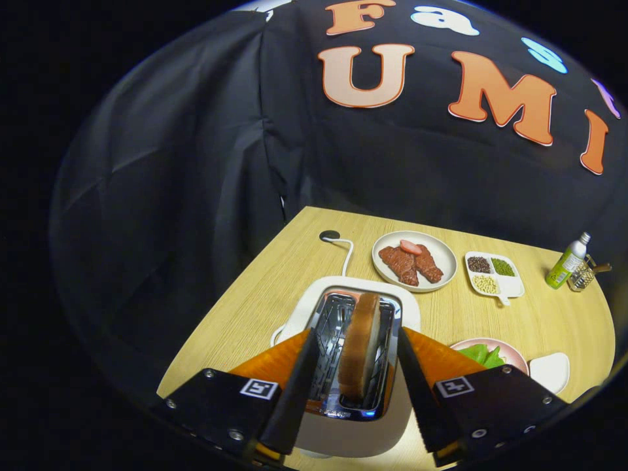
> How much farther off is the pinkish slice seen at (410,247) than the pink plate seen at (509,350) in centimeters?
26.6 centimetres
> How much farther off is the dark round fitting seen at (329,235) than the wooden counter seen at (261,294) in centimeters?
16.1 centimetres
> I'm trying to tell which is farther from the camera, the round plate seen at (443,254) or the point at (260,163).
the point at (260,163)
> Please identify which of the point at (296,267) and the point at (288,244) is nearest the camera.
the point at (296,267)
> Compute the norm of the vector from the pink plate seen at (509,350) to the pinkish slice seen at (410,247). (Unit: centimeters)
34.3 centimetres
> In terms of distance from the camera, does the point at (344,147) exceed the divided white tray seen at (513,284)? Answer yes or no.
yes
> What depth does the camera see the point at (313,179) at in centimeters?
88.1 centimetres
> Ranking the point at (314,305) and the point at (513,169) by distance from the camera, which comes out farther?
the point at (513,169)
